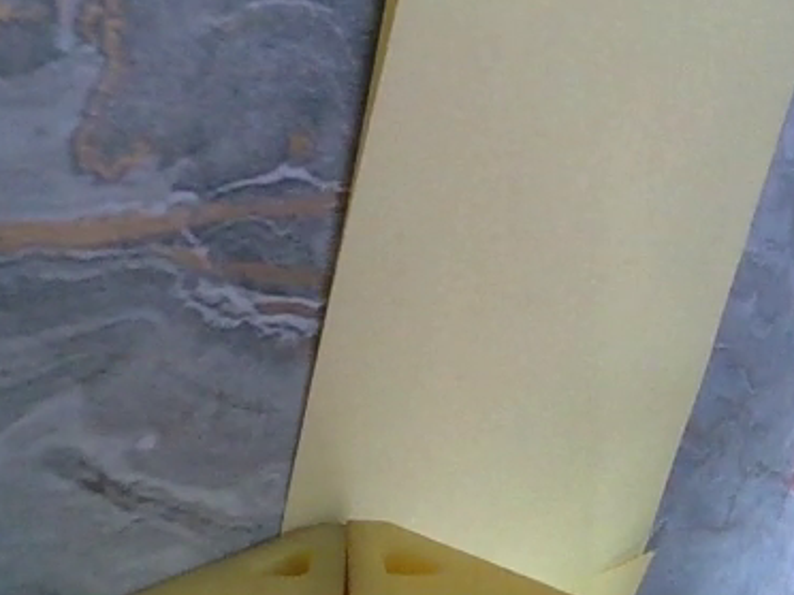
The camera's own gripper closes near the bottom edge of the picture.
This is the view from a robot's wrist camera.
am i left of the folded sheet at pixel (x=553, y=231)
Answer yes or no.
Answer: Yes
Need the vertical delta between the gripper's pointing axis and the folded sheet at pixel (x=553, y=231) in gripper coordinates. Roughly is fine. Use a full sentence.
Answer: In the wrist camera image, the vertical offset of the folded sheet at pixel (x=553, y=231) from the gripper's pointing line is 28 millimeters up.
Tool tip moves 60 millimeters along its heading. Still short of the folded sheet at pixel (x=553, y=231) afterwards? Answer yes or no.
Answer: No
